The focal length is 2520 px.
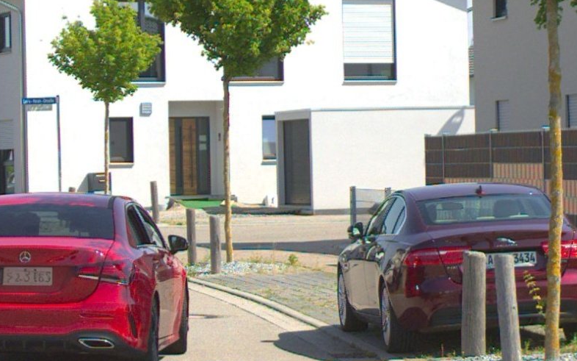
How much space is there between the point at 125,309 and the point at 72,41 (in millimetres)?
46494

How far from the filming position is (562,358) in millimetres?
20705

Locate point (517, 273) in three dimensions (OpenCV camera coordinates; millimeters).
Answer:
(1640, 657, 18058)

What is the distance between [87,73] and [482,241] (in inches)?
1744

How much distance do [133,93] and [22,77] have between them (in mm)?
9805

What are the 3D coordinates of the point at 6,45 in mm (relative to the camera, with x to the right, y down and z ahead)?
(-7591, -3587, 67577)

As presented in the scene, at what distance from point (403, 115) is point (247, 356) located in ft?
133

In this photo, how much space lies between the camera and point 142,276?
18411 mm

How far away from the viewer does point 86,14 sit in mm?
64566

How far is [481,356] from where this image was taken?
21453 millimetres

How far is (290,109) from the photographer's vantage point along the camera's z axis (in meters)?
66.9

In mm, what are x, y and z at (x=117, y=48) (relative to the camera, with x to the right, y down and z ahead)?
(-3851, -2927, 56409)

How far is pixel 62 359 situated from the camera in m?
18.9

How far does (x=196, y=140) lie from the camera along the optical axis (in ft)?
219

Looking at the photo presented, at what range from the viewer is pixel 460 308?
20.9 metres

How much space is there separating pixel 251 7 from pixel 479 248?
1659cm

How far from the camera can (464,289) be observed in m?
20.9
